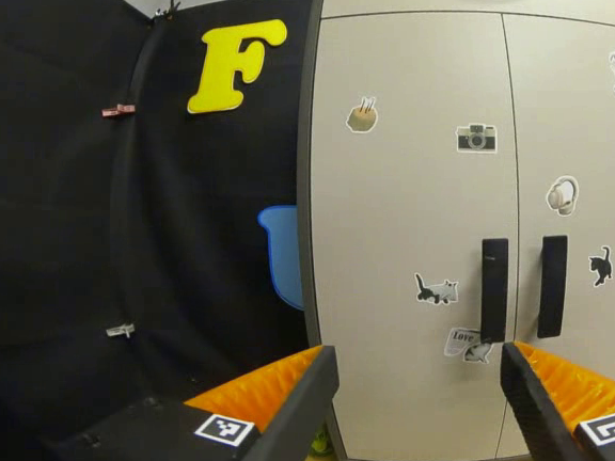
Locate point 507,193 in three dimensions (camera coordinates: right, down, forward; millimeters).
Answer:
(234, -47, 357)

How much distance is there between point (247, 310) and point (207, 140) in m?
0.53

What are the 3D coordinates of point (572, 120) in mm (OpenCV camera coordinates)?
(320, -154, 314)

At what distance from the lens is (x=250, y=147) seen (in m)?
0.88

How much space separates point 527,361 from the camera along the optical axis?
0.11 meters

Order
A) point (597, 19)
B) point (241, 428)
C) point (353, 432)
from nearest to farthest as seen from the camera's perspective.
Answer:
1. point (241, 428)
2. point (597, 19)
3. point (353, 432)

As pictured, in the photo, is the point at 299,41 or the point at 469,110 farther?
the point at 299,41

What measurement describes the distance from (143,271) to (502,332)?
93.2 centimetres

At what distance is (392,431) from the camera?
465 millimetres

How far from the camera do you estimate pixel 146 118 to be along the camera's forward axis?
0.88m

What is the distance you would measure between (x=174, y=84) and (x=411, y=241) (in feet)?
2.81

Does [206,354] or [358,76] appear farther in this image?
[206,354]

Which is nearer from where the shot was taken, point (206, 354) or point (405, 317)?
point (405, 317)

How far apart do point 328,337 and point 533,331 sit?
0.28 meters

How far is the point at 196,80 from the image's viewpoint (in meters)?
0.87

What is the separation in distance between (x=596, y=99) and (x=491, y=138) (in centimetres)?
16.8

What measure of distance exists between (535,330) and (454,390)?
0.15m

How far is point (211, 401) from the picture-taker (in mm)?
108

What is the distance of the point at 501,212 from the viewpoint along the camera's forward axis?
363mm

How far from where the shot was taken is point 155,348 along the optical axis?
97.2 cm

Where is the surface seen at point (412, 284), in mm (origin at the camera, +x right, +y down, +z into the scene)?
(126, 78, 411)

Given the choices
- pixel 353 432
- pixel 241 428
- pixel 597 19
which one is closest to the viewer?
pixel 241 428

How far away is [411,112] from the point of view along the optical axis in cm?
38.2
